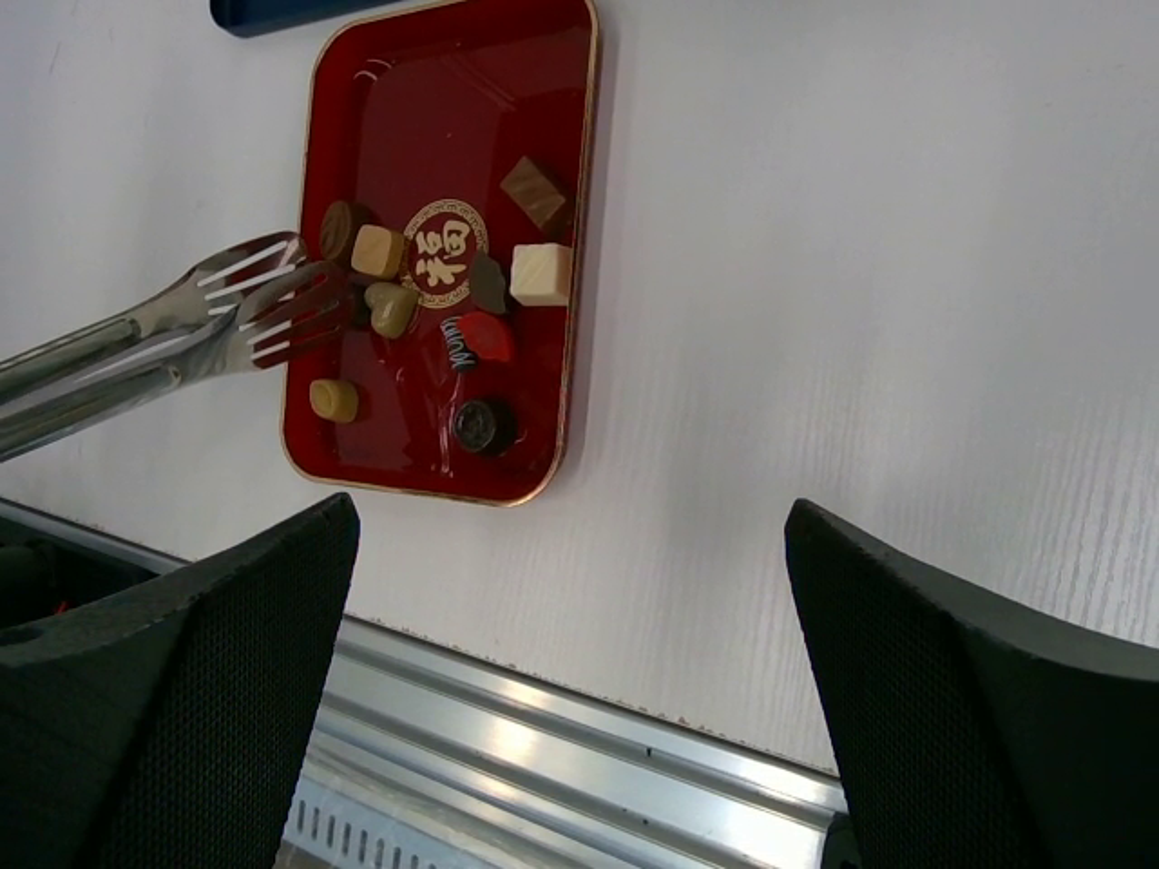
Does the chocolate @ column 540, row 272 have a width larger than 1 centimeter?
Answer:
yes
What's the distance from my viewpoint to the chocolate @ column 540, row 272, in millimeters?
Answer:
around 316 millimeters
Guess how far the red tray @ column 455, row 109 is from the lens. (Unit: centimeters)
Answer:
around 35.9 centimeters
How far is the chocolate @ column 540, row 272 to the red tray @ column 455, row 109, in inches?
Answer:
around 4.4 inches
